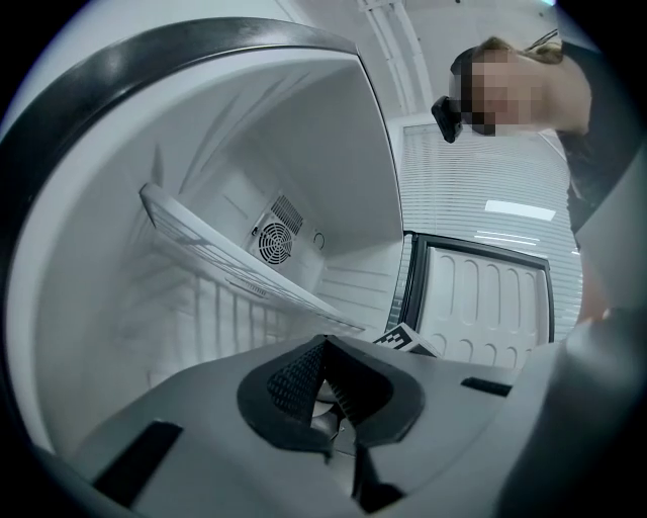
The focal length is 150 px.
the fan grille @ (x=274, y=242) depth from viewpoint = 0.28 metres
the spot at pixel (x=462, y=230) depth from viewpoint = 0.40 metres
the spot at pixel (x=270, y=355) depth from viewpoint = 0.07 metres
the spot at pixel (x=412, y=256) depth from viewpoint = 0.33 metres
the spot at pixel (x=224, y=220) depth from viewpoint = 0.21 metres
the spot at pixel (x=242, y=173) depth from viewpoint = 0.22 metres
